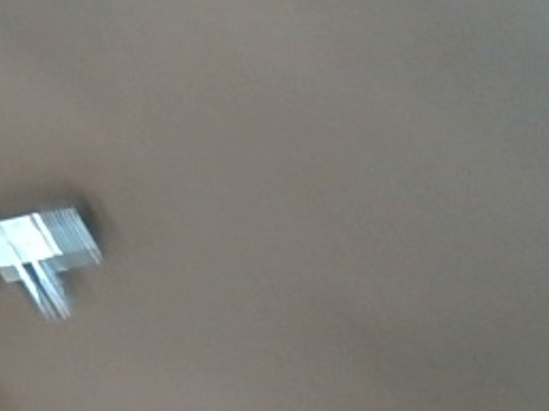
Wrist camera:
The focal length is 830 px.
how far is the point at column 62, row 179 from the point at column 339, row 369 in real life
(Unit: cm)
Roughly 14.5 cm.
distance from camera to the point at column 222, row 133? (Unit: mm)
Roughly 311 mm.
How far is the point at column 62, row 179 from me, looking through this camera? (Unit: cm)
Roughly 32.0 cm.
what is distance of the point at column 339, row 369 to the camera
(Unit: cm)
Roughly 36.3 cm.
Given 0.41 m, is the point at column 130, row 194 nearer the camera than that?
Yes.
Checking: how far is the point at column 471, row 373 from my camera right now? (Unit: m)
Roughly 0.364 m.
